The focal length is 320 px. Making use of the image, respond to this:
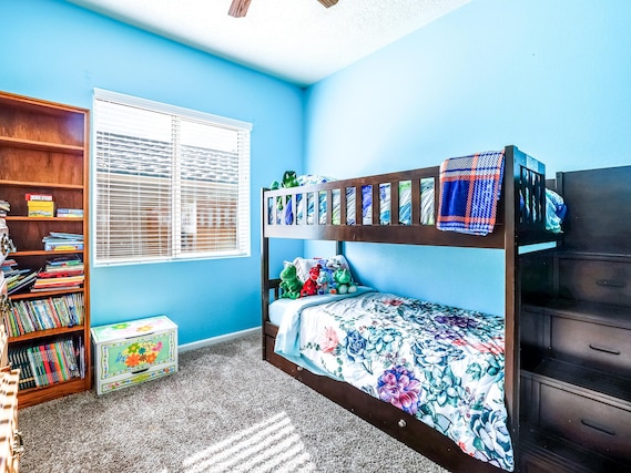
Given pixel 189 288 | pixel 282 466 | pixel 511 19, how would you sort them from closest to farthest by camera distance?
1. pixel 282 466
2. pixel 511 19
3. pixel 189 288

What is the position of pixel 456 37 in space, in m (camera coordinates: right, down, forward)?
(1.06, -1.52, 2.50)

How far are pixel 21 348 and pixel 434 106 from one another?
341 centimetres

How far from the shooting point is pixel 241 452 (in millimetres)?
1609

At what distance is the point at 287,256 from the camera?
3.63 meters

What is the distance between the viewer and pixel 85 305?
83.3 inches

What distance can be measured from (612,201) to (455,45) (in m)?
1.54

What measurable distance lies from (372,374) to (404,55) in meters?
2.58

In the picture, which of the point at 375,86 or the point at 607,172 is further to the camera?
the point at 375,86

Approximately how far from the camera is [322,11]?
2.41 m

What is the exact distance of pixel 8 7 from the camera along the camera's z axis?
79.4 inches

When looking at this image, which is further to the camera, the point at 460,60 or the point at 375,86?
the point at 375,86

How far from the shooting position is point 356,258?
3290 millimetres

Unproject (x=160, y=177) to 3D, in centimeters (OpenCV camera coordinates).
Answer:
(-135, -51, 271)

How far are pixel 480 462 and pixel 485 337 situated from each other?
618 mm

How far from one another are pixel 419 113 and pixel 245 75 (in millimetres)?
1748

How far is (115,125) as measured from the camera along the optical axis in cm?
247

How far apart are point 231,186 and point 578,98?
272cm

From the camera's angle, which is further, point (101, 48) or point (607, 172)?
point (101, 48)

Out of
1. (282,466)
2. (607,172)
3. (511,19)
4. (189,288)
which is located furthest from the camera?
(189,288)

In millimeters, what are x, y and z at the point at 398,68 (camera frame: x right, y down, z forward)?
(725, -1485, 2869)

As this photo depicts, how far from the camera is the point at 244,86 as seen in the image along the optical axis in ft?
10.5

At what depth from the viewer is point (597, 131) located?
194cm
